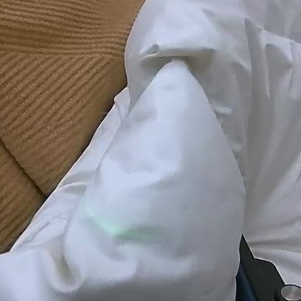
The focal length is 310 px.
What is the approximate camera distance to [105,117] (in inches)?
4.79

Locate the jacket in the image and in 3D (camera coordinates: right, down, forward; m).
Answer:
(292, 97), at (0.071, -0.027, 0.145)

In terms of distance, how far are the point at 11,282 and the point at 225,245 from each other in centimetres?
5.4

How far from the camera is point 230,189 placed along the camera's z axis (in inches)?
3.34

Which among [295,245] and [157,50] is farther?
[295,245]

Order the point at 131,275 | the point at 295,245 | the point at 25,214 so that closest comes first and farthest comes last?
1. the point at 131,275
2. the point at 25,214
3. the point at 295,245

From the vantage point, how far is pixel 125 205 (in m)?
0.07

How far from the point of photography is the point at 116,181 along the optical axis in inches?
2.96

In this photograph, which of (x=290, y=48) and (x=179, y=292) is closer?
(x=179, y=292)

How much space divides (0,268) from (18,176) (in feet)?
0.13

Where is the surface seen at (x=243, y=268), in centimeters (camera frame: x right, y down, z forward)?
(2.9, 3.8, 9.3)

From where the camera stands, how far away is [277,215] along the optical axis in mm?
139

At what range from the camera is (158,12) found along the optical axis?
114mm

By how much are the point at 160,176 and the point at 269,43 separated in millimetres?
99

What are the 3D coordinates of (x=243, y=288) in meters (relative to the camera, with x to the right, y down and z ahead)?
(0.027, 0.041, 0.085)

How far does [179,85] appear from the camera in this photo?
0.09 meters

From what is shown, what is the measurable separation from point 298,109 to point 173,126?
0.319 ft

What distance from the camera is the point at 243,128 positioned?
112 millimetres
